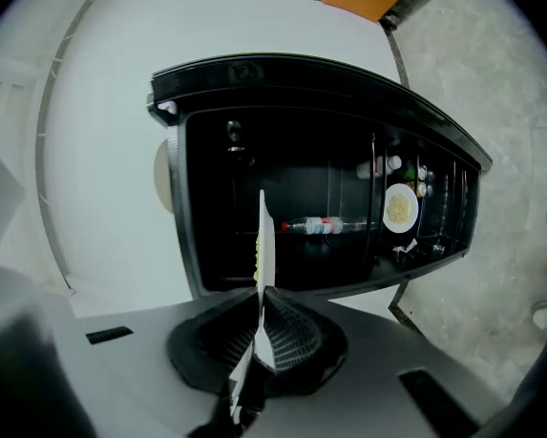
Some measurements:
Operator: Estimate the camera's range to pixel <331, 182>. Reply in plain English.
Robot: Somewhere near 20.5 inches.
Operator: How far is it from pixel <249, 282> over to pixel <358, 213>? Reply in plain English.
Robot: They're about 20.1 inches apart.
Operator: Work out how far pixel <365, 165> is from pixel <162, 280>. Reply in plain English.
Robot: approx 41.6 inches
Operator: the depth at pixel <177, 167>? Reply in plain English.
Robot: Looks like 7.2 inches.
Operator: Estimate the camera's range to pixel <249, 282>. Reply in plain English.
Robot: Depth: 10.9 inches.
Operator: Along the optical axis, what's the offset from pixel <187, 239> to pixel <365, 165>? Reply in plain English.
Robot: About 10.0 inches.
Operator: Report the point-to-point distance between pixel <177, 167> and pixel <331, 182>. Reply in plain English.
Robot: About 19.7 inches, straight-line.
